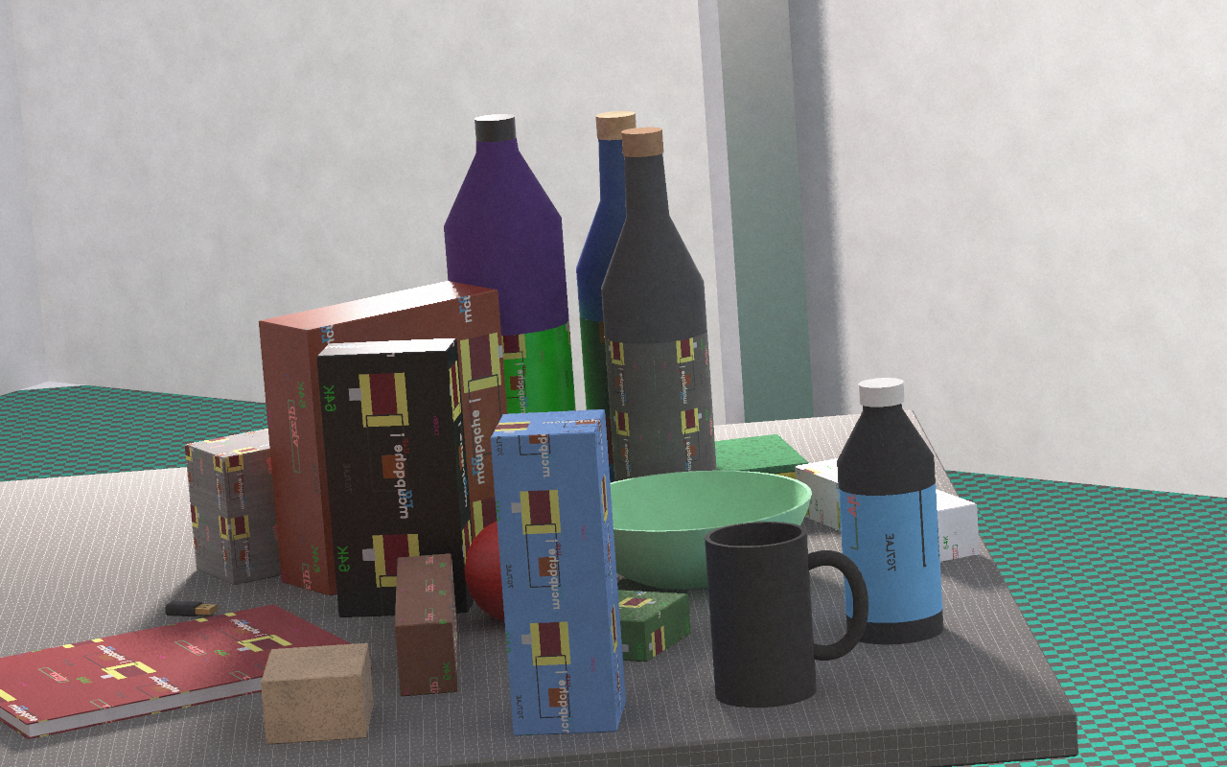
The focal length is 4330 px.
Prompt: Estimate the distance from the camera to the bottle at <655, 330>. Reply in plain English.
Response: Its depth is about 10.3 ft.

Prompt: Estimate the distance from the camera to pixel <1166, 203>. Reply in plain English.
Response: Its depth is about 20.1 ft.

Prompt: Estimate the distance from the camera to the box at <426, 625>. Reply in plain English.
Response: Its depth is about 9.3 ft.

